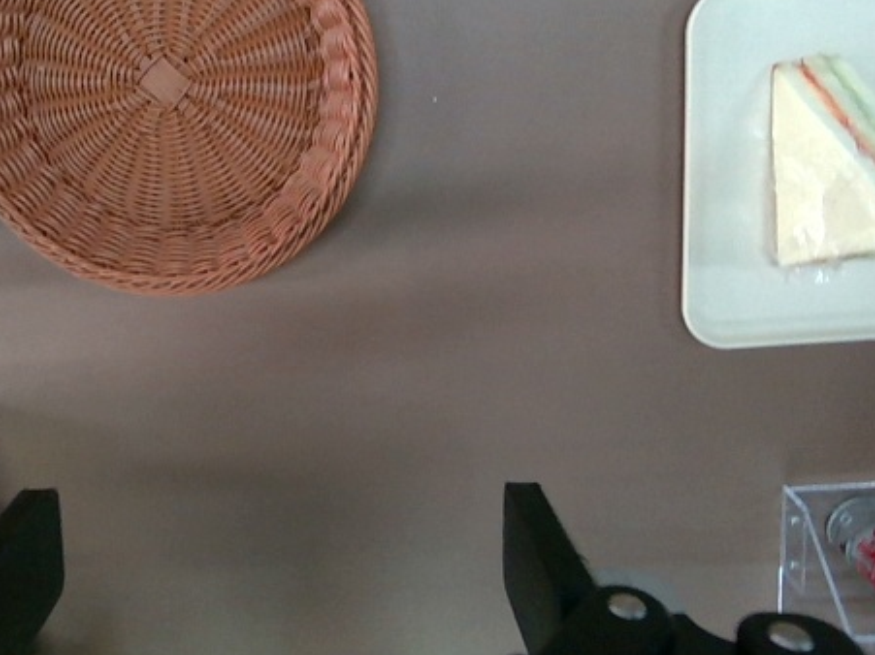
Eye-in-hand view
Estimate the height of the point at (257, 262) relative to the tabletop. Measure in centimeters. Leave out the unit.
5.3

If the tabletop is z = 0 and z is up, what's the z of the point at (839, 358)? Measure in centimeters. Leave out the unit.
0.0

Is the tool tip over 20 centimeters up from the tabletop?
Yes.

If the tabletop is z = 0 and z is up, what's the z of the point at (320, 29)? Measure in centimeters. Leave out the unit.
2.5

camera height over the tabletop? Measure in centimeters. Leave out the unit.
54.7

